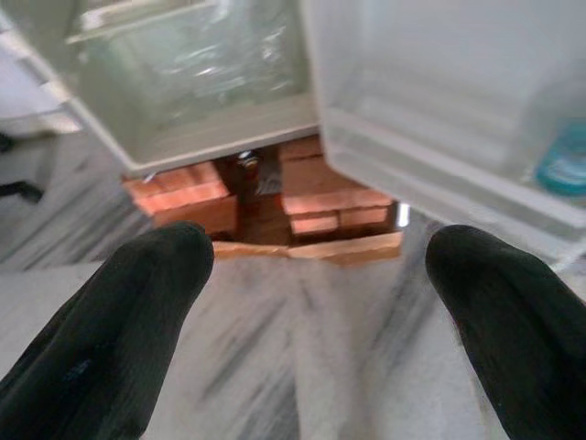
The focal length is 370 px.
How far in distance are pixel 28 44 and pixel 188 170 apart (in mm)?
331

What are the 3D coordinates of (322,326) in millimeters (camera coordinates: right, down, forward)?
(53, 215, 753)

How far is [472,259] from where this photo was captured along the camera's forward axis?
8.0 cm

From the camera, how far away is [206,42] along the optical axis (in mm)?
627

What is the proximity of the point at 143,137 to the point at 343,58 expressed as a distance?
1.512 feet

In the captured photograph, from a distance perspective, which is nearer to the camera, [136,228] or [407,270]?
[407,270]

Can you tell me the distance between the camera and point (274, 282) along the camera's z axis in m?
0.813

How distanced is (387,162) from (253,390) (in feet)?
1.652

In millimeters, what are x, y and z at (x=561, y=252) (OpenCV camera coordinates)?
(295, 35, 410)

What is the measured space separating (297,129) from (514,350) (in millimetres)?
667

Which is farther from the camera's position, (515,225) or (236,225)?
(236,225)

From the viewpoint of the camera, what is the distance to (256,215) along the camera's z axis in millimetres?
893

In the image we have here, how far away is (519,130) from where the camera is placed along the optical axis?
1.346ft

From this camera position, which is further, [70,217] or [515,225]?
[70,217]

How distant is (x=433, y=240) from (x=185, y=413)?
0.757 meters

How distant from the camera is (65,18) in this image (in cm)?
57.7

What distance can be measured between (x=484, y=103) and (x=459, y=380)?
49.5cm

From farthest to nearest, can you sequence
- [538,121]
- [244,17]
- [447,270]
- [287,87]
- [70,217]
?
[70,217]
[287,87]
[244,17]
[538,121]
[447,270]

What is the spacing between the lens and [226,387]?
0.726m

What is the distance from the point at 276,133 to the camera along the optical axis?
27.67 inches

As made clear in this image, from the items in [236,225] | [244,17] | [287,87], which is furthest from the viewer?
[236,225]

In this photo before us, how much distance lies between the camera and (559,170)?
368 mm

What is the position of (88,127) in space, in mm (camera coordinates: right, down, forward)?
(-352, -157, 624)
